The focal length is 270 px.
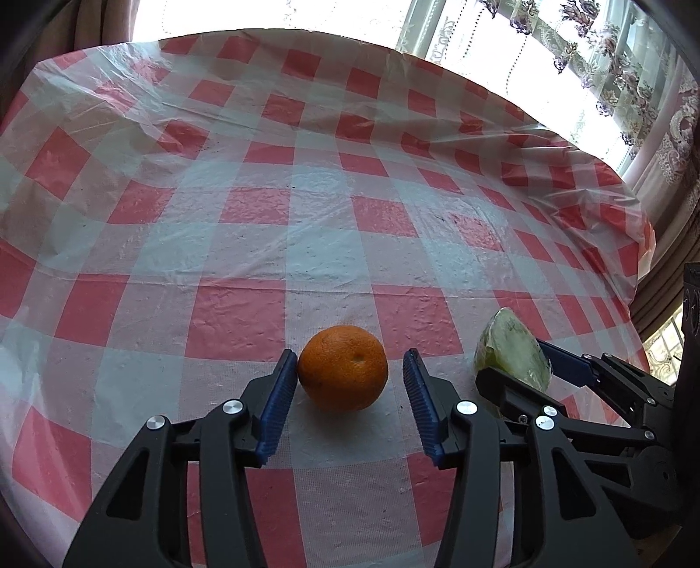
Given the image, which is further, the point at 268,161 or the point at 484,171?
the point at 484,171

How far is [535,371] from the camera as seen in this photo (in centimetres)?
12.9

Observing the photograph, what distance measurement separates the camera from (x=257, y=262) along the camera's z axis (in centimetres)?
17.1

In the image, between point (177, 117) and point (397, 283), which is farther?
point (177, 117)

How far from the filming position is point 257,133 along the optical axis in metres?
0.29

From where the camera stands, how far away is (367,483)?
104 millimetres

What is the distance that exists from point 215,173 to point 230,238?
4.15 inches

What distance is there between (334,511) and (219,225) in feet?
0.66

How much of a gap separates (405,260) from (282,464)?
16.5 cm

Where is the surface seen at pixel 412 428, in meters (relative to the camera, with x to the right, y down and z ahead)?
(0.032, 0.073, 0.127)

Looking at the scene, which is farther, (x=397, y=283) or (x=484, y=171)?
(x=484, y=171)

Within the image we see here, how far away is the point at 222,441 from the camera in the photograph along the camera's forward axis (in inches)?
2.33

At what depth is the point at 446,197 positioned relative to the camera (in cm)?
30.7

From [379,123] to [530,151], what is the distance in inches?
13.00

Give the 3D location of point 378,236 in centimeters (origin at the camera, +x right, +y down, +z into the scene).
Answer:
(2.2, -4.4, 21.8)

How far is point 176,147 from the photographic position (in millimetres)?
223

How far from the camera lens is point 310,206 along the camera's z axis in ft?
0.74
